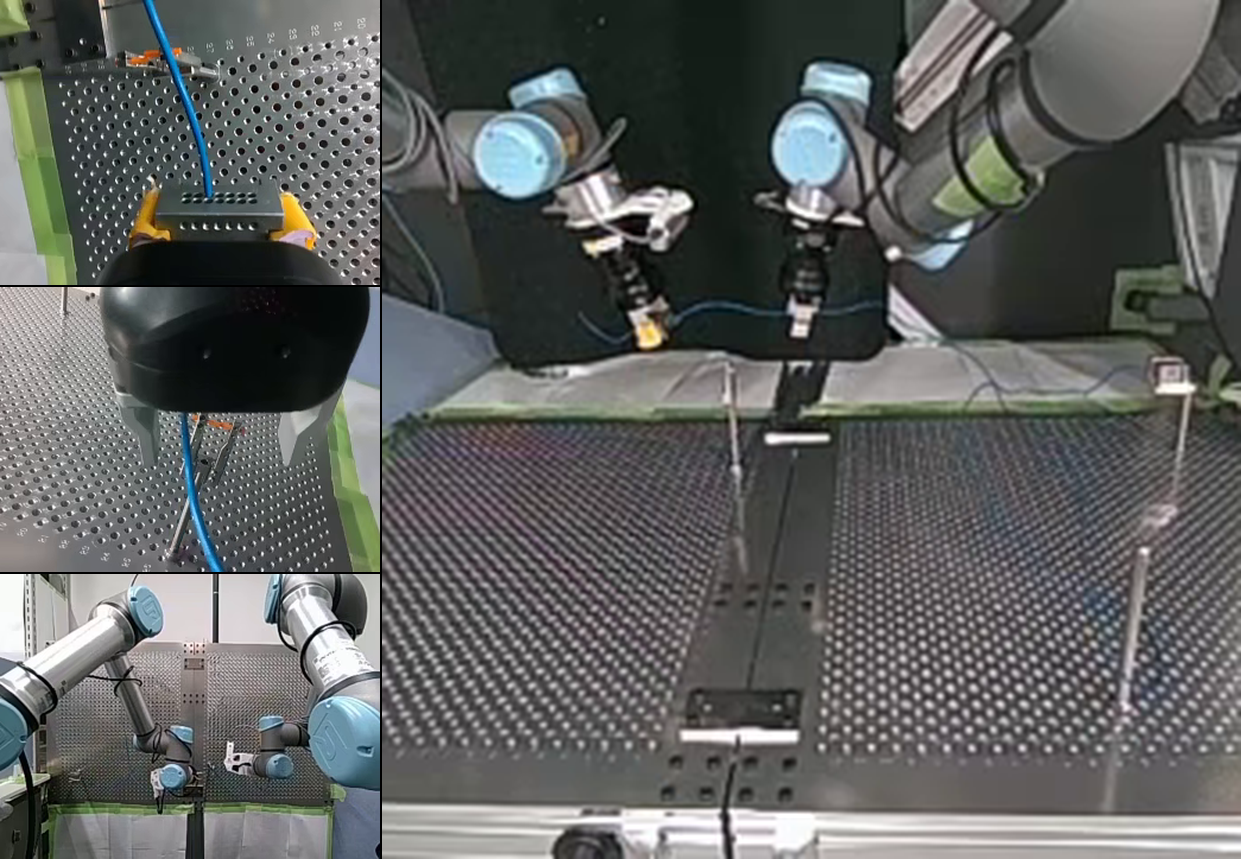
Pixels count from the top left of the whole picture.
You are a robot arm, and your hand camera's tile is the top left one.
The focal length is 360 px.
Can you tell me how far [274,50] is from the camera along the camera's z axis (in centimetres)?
33.8

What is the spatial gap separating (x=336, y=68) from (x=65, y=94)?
28.4 cm

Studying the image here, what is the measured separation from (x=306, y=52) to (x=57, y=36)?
26.1 cm

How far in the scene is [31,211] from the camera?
0.443 m

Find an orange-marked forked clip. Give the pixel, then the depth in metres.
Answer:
(150,57), 0.205 metres

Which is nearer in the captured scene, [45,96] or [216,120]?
[216,120]

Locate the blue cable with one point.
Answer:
(190, 112)

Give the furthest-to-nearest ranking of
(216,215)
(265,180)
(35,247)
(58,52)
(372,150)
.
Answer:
1. (35,247)
2. (58,52)
3. (265,180)
4. (372,150)
5. (216,215)

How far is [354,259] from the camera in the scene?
1.141ft

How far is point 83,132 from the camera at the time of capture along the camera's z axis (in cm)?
40.8

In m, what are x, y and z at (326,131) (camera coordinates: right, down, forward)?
(0.131, -0.011, 0.334)

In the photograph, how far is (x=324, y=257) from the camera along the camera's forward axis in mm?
350

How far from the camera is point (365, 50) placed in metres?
0.318

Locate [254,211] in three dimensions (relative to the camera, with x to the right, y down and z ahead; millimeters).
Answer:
(20, 21, 109)

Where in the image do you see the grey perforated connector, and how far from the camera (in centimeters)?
[218, 205], 11.3 centimeters

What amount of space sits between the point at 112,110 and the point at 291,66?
7.59 inches

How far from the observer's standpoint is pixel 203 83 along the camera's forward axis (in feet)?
1.192

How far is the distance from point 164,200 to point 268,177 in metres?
0.254

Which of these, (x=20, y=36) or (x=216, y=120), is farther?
(x=20, y=36)

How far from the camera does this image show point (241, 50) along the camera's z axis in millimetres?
347
